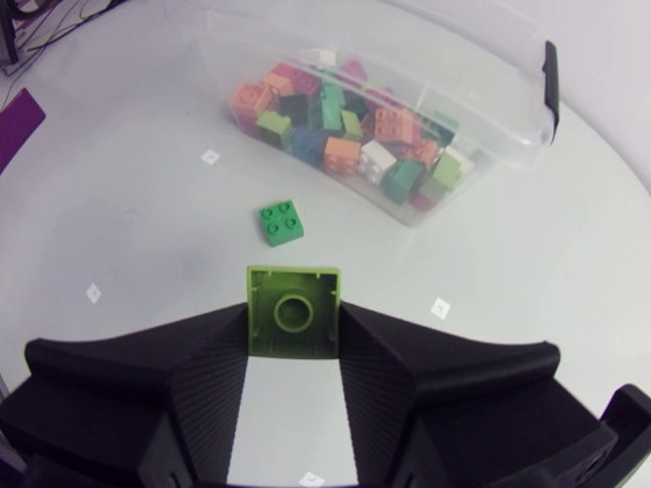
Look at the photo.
(1) How far from the camera would you say the lime brick near <292, 308> is? (Unit: cm)
Solution: It's 10.5 cm away.
(2) From where this photo was taken, how far away is the spot at <418, 179>? (Unit: cm)
Solution: Looks like 20.8 cm.
(3) Determine the additional camera distance of the spot at <106, 50> over the spot at <31, 212>. (Unit: cm)
Solution: That's about 11.7 cm.
(4) What's the distance between the lime brick near <292, 308> and the spot at <31, 212>? (Unit: cm)
Solution: Estimated: 43.4 cm.
(5) How far into the scene is the spot at <444, 259>, counting from the camera? (Unit: cm)
Solution: Roughly 28.3 cm.
(6) Depth to the spot at <312, 464>, please. (Unit: cm)
Solution: About 21.7 cm from the camera.
